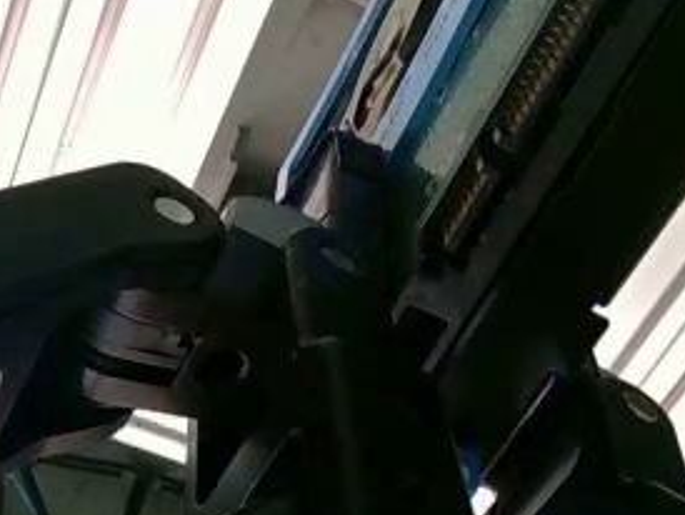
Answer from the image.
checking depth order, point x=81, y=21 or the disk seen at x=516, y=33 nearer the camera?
the disk seen at x=516, y=33

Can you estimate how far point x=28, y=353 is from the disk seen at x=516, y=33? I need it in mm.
about 73 mm

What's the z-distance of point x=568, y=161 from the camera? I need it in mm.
about 114 mm

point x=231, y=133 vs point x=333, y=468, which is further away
point x=231, y=133

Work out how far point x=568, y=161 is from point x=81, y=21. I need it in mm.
about 397 mm

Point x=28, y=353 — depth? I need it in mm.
about 96 mm

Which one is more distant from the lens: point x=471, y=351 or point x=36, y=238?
point x=471, y=351

